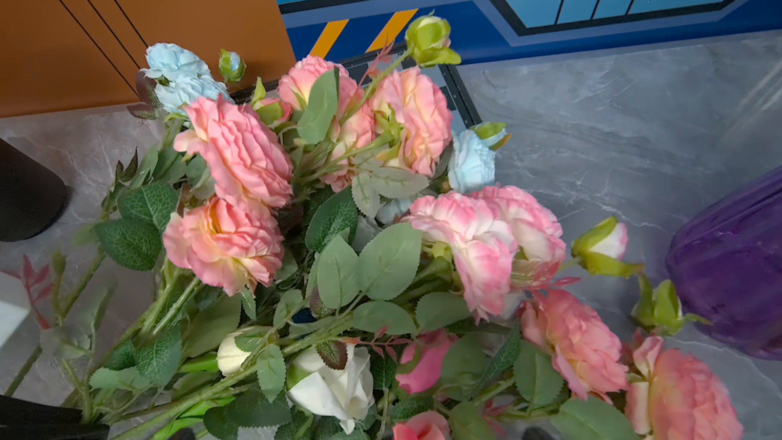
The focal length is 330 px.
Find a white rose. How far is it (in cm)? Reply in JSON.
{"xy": [334, 392], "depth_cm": 20.4}
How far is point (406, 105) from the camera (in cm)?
19.6
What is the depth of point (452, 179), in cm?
23.9
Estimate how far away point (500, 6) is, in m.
0.376
